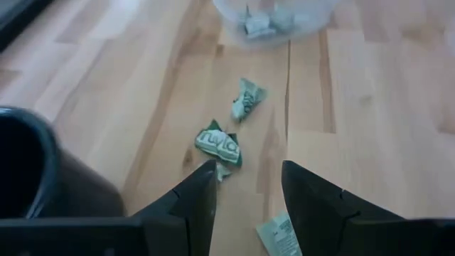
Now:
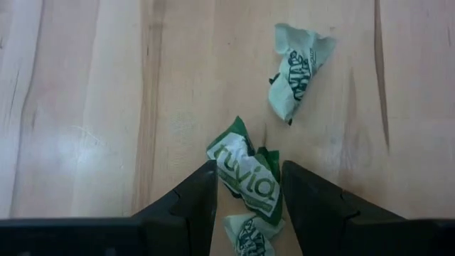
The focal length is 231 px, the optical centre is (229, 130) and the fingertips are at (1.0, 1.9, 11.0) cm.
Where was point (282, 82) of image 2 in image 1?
[239, 102]
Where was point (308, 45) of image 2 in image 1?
[255, 90]
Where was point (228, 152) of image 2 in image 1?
[210, 134]
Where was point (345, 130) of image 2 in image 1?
[265, 135]
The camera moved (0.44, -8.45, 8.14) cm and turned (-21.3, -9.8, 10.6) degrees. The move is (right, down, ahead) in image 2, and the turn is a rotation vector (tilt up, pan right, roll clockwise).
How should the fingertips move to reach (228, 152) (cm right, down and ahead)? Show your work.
In image 1: (210, 134)
Lens distortion: small
With the camera's turn undone = (210, 134) rotated by (21.3, 9.8, -10.6) degrees = (243, 45)
Shift in y = 45 - 152 = -107 px
Pixels from centre = 45 - 130 = -85 px
Depth = (focal length * move down - pixels from centre * move ahead) / shift = (231 * (-8.45) - (-85) * 8.14) / (-107) = (-1951.95 - (-691.9)) / (-107) = -1260.05 / (-107) = 11.8 cm
Right of the camera = (x - centre x) * depth / focal length = (228 - 229) * 11.8 / 231 = -0.1 cm
Down from the camera = (y - centre y) * depth / focal length = (152 - 130) * 11.8 / 231 = 1.1 cm
From the fingertips = (right, down, depth) - fingertips = (-0.1, 1.1, 11.8) - (1.0, 1.9, 11.0) = (-1.1, -0.8, 0.8) cm
Between the fingers? maybe
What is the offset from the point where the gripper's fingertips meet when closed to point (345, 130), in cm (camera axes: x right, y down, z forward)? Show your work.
In image 1: (265, 135)
Lens distortion: small
With the camera's turn undone = (265, 135) rotated by (21.3, 9.8, -10.6) degrees = (303, 32)
Shift in y = 32 - 130 = -98 px
Pixels from centre = 32 - 130 = -98 px
Depth = (focal length * move down - pixels from centre * move ahead) / shift = (231 * (-8.45) - (-98) * 8.14) / (-98) = (-1951.95 - (-797.72)) / (-98) = -1154.23 / (-98) = 11.8 cm
Right of the camera = (x - centre x) * depth / focal length = (345 - 229) * 11.8 / 231 = 5.9 cm
Down from the camera = (y - centre y) * depth / focal length = (130 - 130) * 11.8 / 231 = 0.0 cm
From the fingertips = (right, down, depth) - fingertips = (5.9, 0.0, 11.8) - (1.0, 1.9, 11.0) = (4.9, -1.9, 0.8) cm
Between the fingers? maybe
